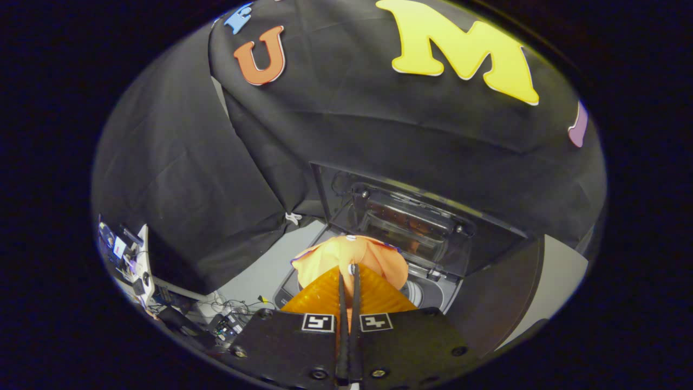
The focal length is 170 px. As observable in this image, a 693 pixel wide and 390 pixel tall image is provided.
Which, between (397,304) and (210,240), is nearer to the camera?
(397,304)

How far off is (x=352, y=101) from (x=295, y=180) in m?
0.703

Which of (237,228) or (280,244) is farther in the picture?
(280,244)

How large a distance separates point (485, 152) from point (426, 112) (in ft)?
0.696

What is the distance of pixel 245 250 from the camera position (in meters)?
1.122

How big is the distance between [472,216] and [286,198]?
3.632 ft

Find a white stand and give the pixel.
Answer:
(141, 259)

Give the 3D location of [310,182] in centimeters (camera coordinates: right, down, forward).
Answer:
(-23.9, -9.4, 100.1)

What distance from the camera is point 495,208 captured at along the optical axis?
49.3 centimetres

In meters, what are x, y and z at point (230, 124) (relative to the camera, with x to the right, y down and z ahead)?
(-0.623, -0.425, 0.656)

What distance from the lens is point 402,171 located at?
0.604 meters

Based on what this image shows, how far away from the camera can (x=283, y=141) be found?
763 millimetres

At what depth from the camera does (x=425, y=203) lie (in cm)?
21.8

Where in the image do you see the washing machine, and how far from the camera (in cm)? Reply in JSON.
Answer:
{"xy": [433, 295], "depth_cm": 28.8}

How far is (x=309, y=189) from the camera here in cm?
107.3

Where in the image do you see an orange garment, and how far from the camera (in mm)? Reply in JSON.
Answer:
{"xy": [347, 258], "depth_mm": 139}

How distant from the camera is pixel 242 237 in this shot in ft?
3.555

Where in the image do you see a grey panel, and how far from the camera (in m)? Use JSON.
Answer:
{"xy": [270, 266], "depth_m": 1.089}

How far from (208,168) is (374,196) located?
36.91 inches

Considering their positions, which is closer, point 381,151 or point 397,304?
point 397,304

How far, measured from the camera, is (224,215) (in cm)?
91.2
